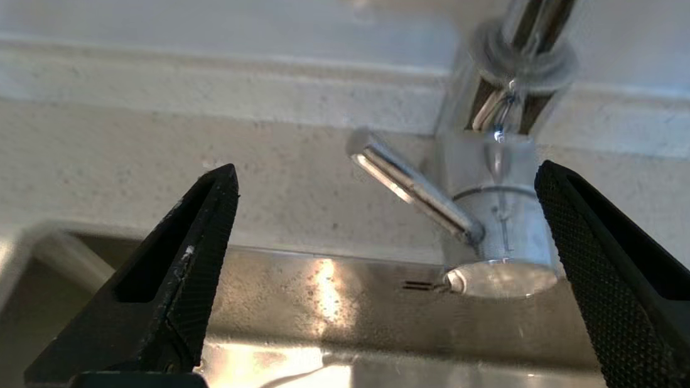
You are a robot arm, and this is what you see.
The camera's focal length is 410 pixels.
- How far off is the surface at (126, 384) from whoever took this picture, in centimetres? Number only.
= 5.9
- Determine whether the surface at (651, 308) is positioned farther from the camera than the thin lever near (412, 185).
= No.
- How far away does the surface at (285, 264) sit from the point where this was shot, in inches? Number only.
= 10.1
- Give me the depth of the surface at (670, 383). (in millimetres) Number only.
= 67
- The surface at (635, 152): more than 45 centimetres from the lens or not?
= No.
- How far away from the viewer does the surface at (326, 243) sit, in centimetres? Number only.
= 24.3
